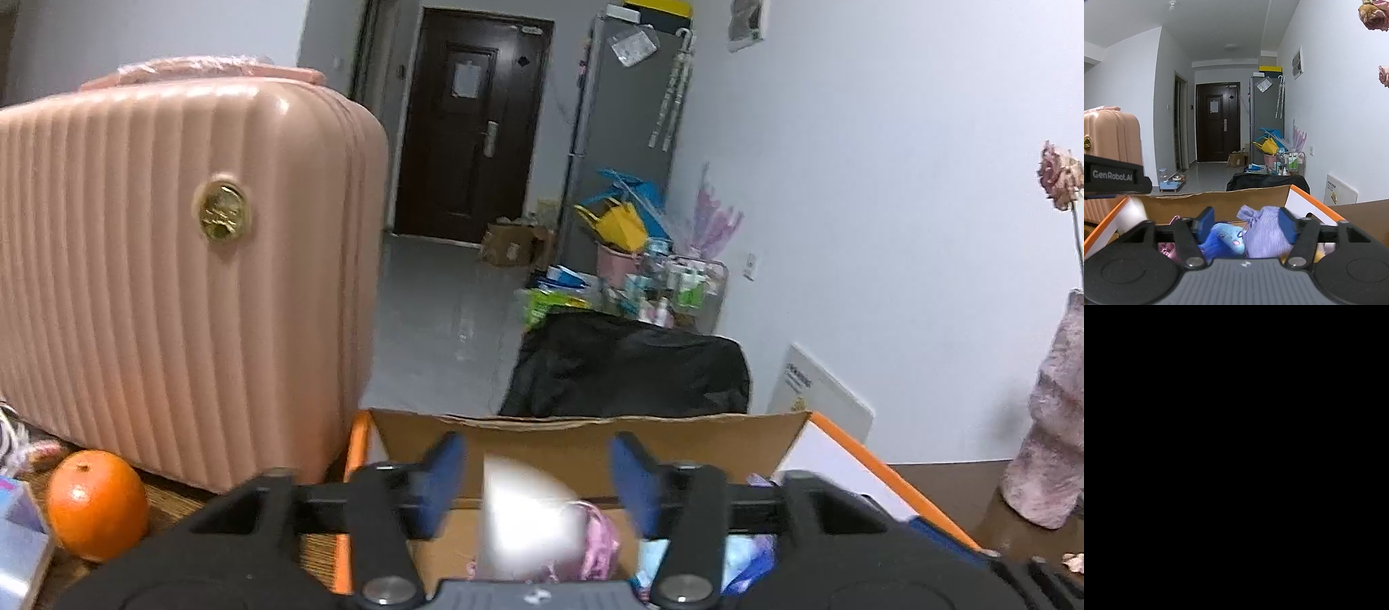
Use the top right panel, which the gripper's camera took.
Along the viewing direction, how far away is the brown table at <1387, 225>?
9.4 inches
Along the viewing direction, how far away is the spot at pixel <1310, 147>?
64.0 inches
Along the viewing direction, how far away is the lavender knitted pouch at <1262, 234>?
6.5 inches
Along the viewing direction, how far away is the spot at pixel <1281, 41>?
104.2 inches
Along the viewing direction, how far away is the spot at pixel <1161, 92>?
100.5 inches
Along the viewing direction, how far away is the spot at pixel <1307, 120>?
67.5 inches
